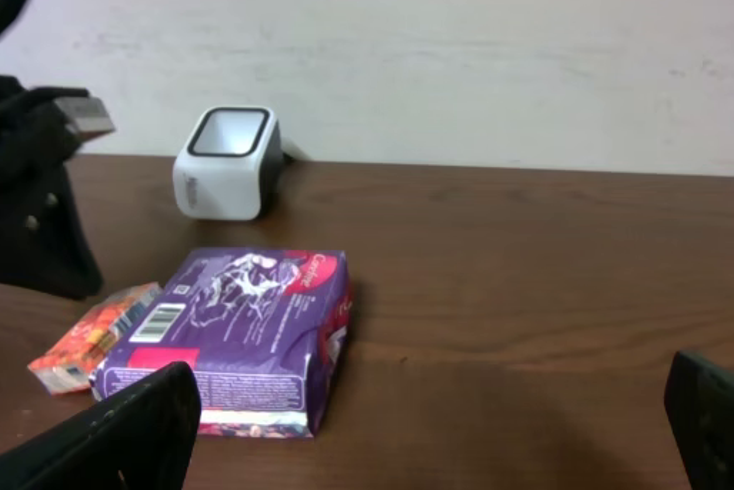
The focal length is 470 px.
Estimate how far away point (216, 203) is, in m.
0.464
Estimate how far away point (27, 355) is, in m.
0.318
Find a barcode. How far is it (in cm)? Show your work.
Location: (153, 327)
Edges: (143, 342), (174, 304)
Size in the image = √((174 - 143)² + (342 - 304)²) = 49 px
True size ≈ 2.8 cm
Depth = focal length · true size / size in the image = 470 · 2.8 / 49 = 26.9 cm
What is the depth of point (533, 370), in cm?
31.5
